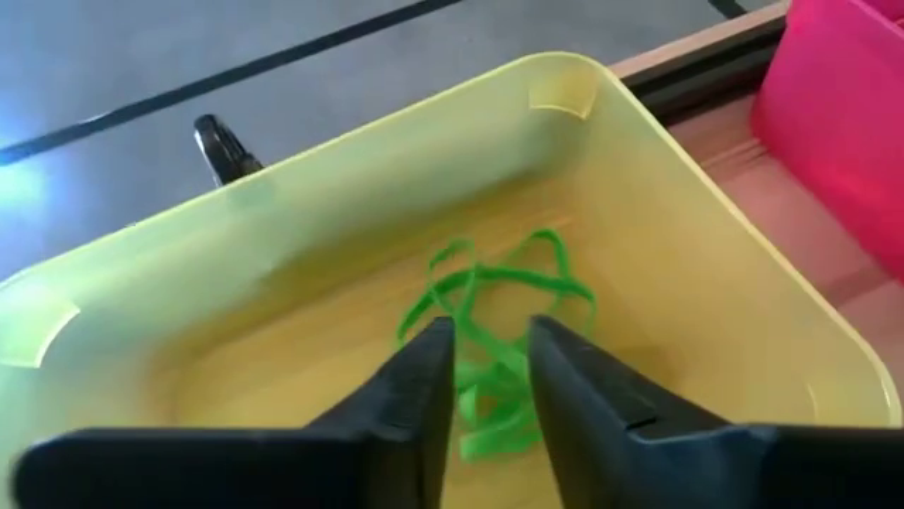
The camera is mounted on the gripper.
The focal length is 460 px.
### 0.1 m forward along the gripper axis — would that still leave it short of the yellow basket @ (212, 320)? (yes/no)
No

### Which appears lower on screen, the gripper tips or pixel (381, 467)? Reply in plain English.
In the photo, pixel (381, 467) appears lower than the gripper tips.

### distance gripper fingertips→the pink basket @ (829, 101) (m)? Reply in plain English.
The fingertips are 0.146 m from the pink basket @ (829, 101).

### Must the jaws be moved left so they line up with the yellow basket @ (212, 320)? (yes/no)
Yes

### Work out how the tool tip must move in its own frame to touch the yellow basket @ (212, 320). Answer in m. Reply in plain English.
The TCP reaches the yellow basket @ (212, 320) after a tool-frame translation of 0.097 m left, 0.021 m down and 0.049 m forward.

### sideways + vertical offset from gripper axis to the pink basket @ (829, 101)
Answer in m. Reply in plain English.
The in-plane displacement from the gripper axis to the pink basket @ (829, 101) amounts to 0.118 m right and 0.053 m up.

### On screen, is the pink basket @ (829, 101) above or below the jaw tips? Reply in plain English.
In the picture, the pink basket @ (829, 101) is above the jaw tips.

